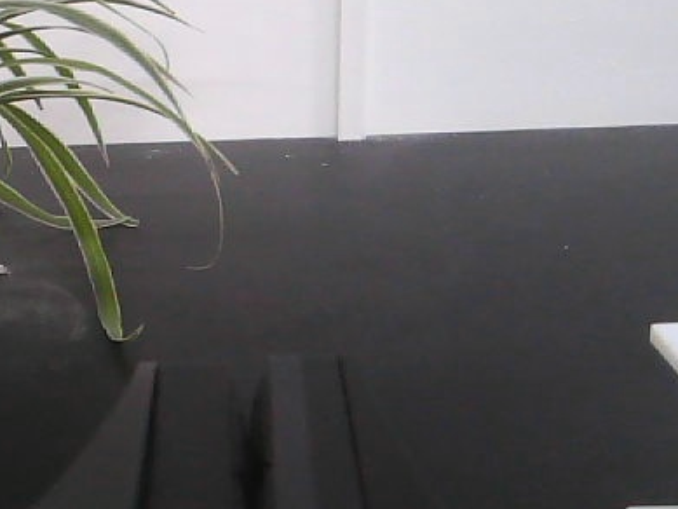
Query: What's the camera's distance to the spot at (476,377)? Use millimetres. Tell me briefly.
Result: Its depth is about 468 millimeters.
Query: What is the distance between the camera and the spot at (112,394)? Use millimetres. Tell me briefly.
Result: 440 millimeters.
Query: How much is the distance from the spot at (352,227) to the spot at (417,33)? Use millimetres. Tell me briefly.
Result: Roughly 262 millimeters.
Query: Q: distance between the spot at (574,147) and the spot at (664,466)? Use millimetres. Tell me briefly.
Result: 463 millimeters
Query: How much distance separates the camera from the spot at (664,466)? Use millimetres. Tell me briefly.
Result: The depth is 411 millimeters.
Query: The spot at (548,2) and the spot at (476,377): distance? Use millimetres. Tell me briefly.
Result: Around 481 millimeters, point to point.
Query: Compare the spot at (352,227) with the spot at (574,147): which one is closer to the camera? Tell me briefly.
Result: The spot at (352,227) is closer to the camera.
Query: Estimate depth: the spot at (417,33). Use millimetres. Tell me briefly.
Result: The depth is 816 millimeters.
